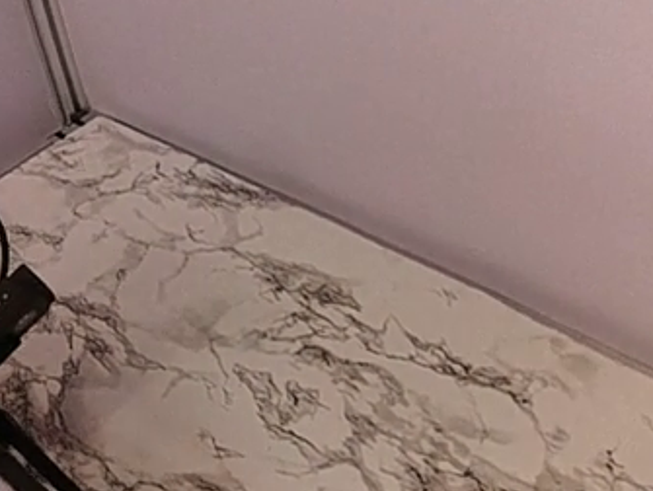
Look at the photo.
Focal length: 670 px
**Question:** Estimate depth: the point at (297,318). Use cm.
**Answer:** 48.9

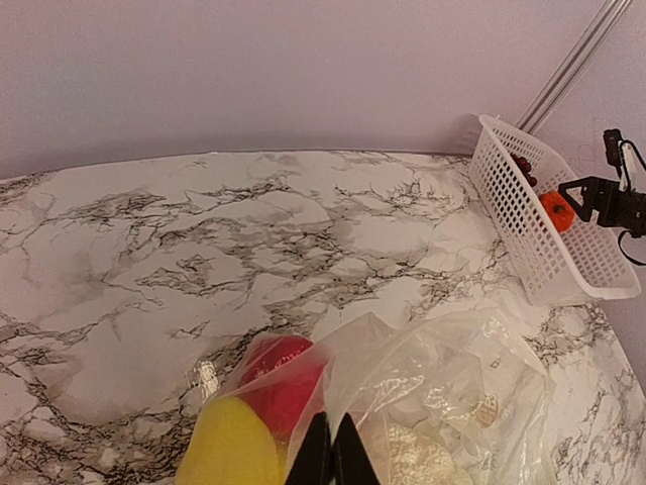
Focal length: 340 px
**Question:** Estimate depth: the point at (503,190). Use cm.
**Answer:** 46.4

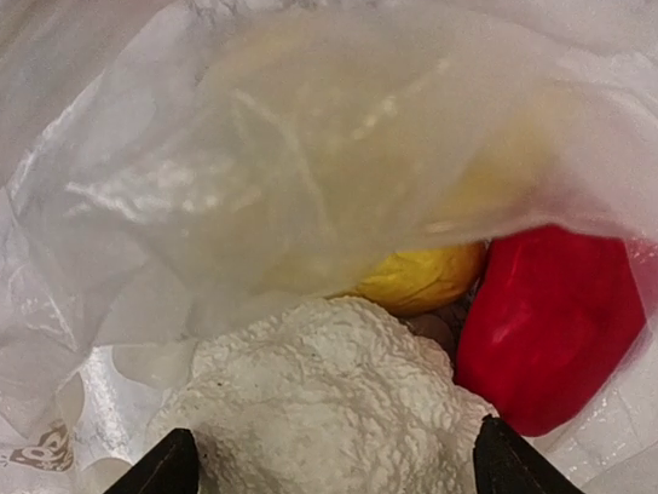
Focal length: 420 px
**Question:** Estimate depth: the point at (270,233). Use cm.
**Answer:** 18.5

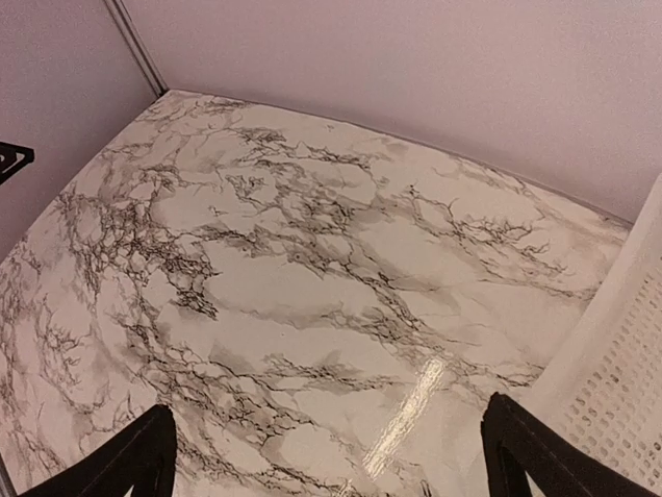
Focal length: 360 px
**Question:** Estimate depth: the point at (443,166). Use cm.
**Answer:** 41.6

